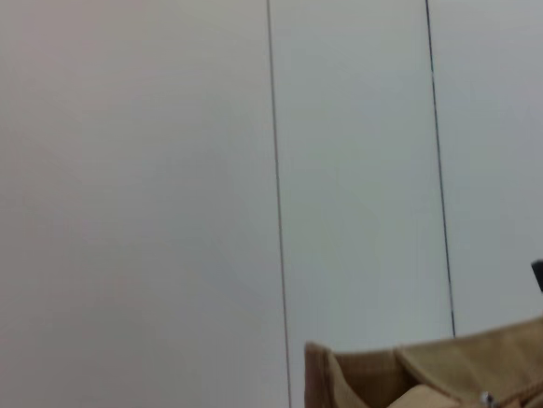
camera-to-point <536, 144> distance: 88.3 cm
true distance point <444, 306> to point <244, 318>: 47.2 cm
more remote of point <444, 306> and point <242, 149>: point <444, 306>
